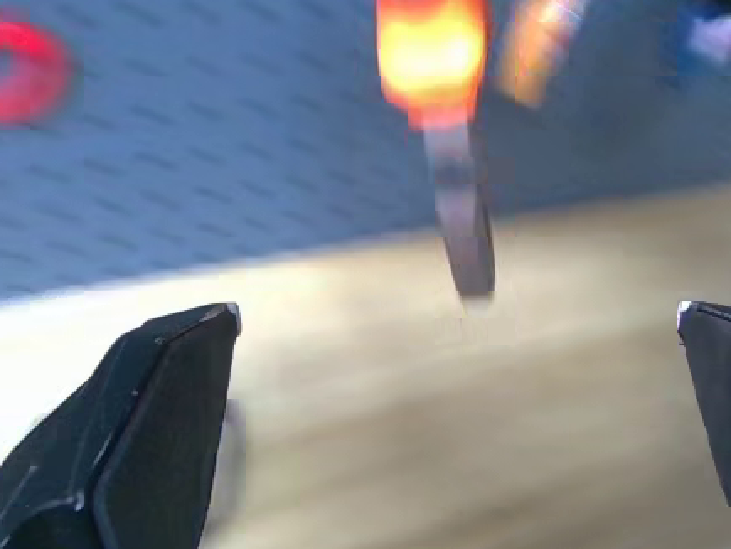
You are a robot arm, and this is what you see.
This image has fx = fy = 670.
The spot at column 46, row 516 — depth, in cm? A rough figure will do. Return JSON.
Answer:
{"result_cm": 6}
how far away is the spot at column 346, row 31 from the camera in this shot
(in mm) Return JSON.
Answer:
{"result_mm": 308}
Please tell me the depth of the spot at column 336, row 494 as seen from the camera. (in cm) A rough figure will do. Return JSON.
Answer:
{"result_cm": 30}
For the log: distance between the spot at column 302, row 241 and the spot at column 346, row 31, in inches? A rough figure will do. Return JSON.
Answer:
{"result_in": 5}
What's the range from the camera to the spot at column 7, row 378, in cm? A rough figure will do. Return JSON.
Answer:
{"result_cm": 32}
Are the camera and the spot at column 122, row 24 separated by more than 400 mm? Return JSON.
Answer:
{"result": false}
